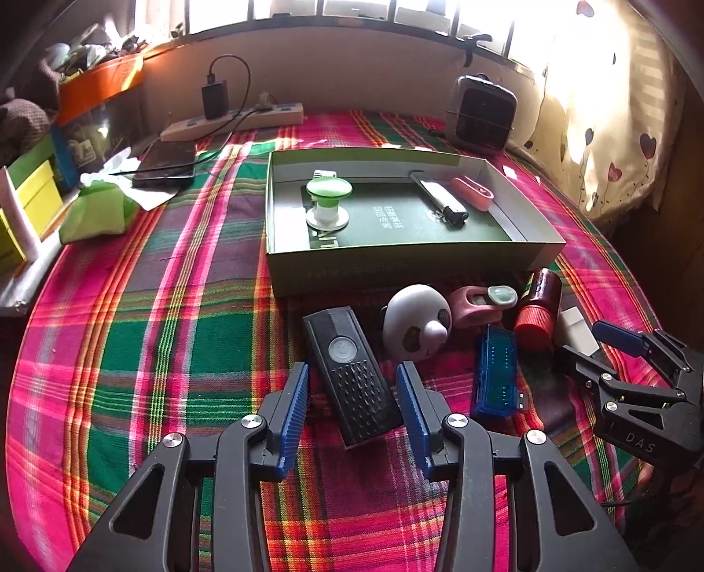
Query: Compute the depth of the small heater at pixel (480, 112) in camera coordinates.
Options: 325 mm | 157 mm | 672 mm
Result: 325 mm
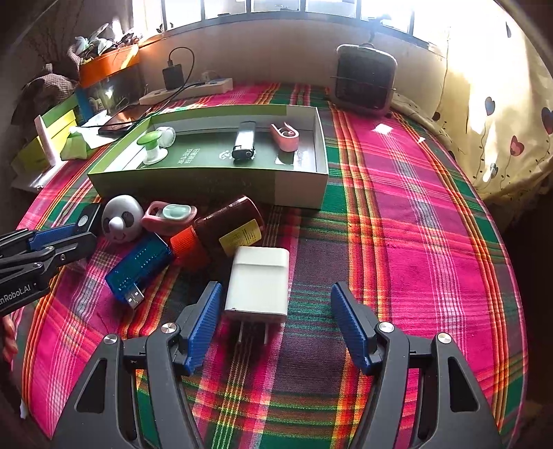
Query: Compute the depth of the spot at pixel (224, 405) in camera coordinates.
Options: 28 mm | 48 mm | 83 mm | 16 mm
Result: 83 mm
